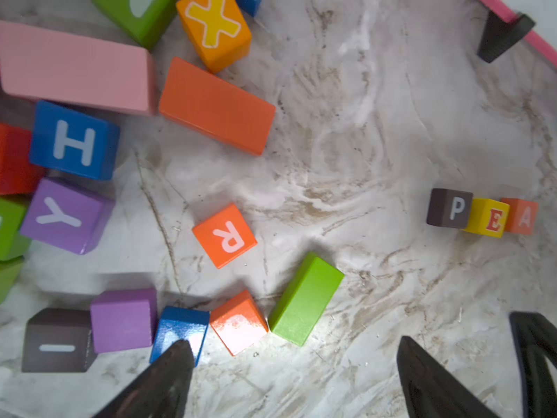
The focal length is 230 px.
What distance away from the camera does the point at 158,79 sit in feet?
0.471

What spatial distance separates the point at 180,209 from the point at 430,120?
0.202m

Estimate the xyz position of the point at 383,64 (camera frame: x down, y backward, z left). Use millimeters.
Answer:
(-100, -172, -78)

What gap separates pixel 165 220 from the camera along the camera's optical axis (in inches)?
6.10

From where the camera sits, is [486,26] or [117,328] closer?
[117,328]

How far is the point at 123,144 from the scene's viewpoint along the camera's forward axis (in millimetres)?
145

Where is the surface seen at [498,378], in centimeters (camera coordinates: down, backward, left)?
(18.3, -24.7, -25.5)

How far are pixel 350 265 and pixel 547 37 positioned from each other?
0.219m

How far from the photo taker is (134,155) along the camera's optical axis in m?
0.147

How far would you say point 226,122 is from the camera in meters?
0.141

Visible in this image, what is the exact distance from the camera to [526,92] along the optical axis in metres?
0.203

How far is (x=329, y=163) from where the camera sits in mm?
173

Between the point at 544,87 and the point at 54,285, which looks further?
the point at 544,87

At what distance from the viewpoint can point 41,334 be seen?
0.136 m

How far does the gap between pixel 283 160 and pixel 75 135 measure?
0.113 metres

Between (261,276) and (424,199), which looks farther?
(424,199)

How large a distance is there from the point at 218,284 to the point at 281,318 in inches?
1.95

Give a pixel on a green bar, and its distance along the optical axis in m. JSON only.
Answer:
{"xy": [305, 297], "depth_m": 0.165}
